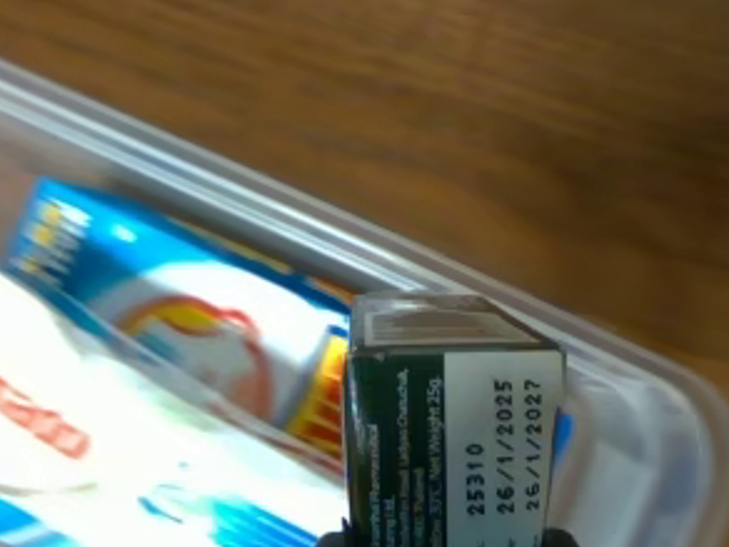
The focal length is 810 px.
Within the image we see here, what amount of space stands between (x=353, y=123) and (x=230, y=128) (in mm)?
41

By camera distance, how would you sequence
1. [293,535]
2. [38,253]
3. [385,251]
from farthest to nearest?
[385,251] > [38,253] > [293,535]

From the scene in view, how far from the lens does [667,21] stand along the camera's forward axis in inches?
10.71

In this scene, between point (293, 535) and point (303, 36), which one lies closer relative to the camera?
point (293, 535)

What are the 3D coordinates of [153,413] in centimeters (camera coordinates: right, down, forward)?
(-5.3, 3.6, 21.4)

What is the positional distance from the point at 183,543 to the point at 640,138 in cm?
19.0

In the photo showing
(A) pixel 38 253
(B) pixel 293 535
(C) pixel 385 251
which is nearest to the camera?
(B) pixel 293 535

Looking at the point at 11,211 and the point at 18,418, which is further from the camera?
the point at 11,211

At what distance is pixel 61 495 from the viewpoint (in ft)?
0.704

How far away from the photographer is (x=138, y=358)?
0.755 ft

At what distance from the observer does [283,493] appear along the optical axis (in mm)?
208

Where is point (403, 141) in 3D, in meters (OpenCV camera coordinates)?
(0.014, -0.045, 0.276)

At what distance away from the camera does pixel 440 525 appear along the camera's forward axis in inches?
3.16

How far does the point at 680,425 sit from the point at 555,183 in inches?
3.57

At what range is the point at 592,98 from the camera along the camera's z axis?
0.272m

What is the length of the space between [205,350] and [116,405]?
0.037 meters

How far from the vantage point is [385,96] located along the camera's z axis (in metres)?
0.279

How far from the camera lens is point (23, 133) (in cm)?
28.9

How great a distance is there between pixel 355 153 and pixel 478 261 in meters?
0.055

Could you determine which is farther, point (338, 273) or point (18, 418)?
point (338, 273)

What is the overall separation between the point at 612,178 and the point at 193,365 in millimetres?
148

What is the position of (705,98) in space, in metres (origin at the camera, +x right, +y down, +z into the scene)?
(0.117, -0.060, 0.268)

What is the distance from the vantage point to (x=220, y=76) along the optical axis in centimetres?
28.5
